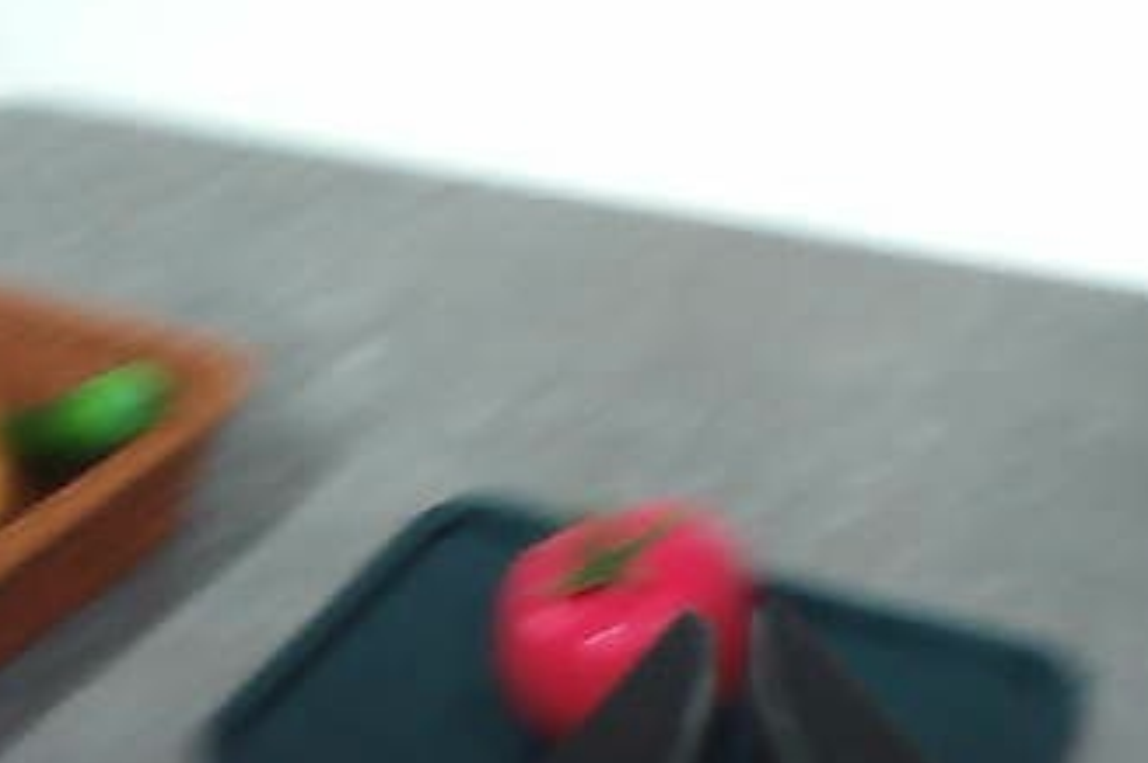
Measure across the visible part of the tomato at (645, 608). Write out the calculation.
Real span: about 8.2 cm
Endpoints: (498, 645), (750, 583)
Span in the image = sqrt((750 - 498)^2 + (645 - 583)^2) = 260 px
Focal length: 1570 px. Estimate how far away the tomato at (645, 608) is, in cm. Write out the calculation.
Depth = focal length * real span / span in the image = 1570 * 8.2 / 260 = 49.5 cm
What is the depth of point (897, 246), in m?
0.83
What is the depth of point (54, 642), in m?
0.58
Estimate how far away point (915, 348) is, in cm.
74.3
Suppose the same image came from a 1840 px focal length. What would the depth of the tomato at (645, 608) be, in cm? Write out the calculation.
Depth = focal length * real span / span in the image = 1840 * 8.2 / 260 = 58.0 cm
